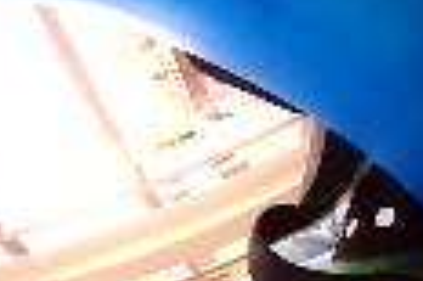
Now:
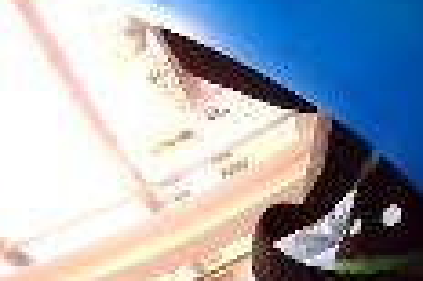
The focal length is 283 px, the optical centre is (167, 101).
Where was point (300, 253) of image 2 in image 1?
[297, 256]
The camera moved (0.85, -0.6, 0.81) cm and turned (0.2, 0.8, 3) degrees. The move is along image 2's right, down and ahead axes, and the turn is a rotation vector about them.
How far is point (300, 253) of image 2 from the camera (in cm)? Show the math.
In image 1: (297, 256)
Lens distortion: too large to triangulate
Estimated depth ≈ 51.9 cm
